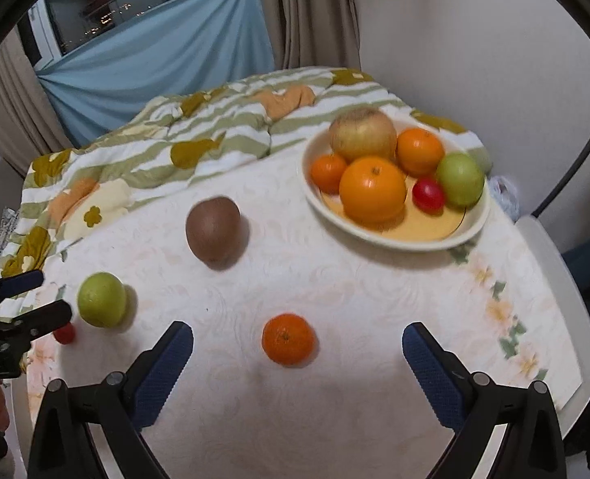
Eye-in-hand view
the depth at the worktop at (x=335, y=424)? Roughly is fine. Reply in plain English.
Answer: Close to 13 cm.
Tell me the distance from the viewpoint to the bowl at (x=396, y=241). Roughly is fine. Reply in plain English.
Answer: Around 17 cm.
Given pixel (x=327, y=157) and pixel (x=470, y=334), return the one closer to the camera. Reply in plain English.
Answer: Pixel (x=470, y=334), by the look of it.
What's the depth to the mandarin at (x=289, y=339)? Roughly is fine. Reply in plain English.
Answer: 15 cm or so.
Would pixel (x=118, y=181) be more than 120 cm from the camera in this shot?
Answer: no
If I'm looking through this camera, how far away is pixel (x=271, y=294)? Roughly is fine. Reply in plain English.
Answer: Its depth is about 20 cm.
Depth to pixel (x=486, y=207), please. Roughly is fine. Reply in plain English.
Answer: Its depth is about 18 cm.
